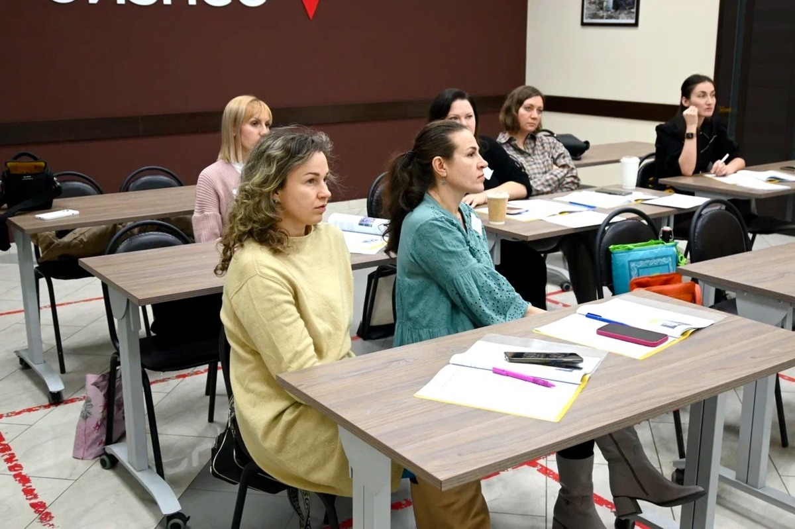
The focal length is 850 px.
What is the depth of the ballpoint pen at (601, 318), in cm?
239.5
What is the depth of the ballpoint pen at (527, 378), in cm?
194.9
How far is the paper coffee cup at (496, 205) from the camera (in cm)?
369.9
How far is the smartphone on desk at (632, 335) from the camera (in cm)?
223.8
